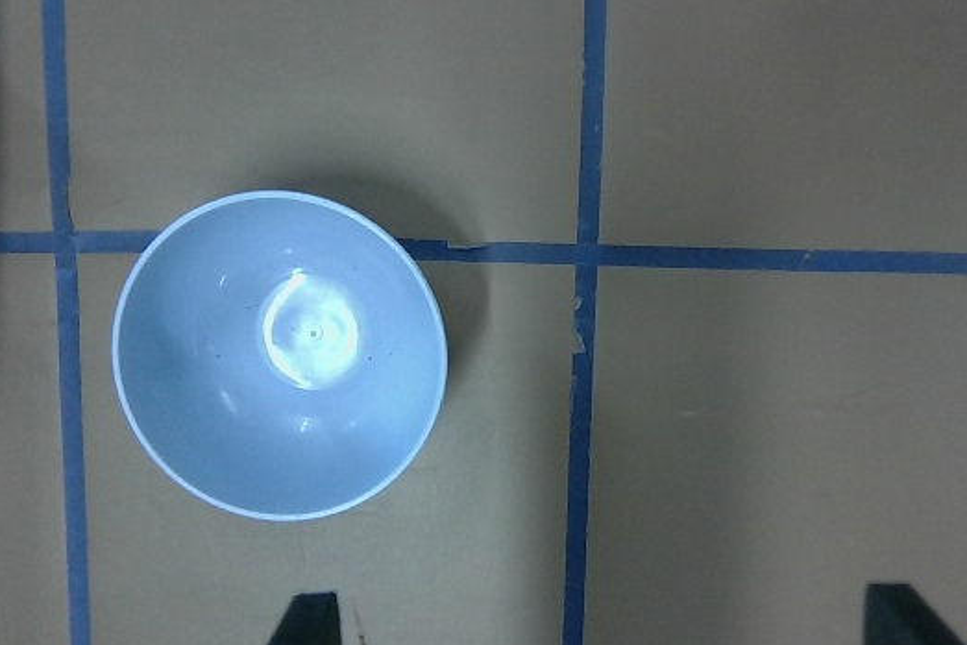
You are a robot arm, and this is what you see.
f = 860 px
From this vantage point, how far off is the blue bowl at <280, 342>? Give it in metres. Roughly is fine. about 0.40 m
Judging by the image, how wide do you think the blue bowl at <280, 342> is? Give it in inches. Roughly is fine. about 5 in
